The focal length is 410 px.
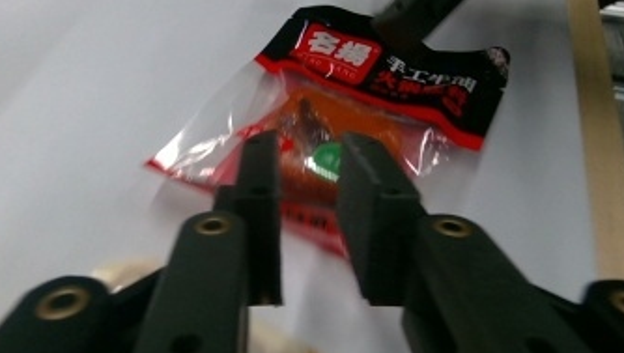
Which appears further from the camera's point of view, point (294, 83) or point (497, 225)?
point (294, 83)

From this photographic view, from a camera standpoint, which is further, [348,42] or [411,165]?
[348,42]

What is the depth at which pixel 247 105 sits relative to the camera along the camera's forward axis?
20.7 cm

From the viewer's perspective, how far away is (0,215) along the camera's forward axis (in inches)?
6.35

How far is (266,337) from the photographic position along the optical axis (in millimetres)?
138

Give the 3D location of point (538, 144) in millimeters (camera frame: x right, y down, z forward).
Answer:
(111, -16, 207)

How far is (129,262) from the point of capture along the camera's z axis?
0.155 meters

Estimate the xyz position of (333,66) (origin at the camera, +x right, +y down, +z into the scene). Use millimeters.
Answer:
(11, -57, 211)

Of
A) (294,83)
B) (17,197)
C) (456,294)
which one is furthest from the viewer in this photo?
(294,83)

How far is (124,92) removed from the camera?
0.206 m

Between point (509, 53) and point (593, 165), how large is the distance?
0.252 feet

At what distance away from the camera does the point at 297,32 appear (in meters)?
0.224

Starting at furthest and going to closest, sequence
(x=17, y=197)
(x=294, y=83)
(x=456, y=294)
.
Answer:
(x=294, y=83), (x=17, y=197), (x=456, y=294)

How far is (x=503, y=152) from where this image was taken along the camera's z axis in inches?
7.95

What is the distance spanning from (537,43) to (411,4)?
0.111 metres

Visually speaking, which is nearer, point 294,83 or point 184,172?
point 184,172

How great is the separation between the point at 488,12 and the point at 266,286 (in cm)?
26.0

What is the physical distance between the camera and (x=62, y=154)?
7.14 inches

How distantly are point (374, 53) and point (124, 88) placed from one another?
134mm

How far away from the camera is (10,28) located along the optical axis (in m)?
0.230

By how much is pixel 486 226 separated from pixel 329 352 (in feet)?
0.281

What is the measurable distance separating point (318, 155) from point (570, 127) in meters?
0.138

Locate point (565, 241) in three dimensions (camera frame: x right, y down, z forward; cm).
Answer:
(10.5, 2.7, 17.6)
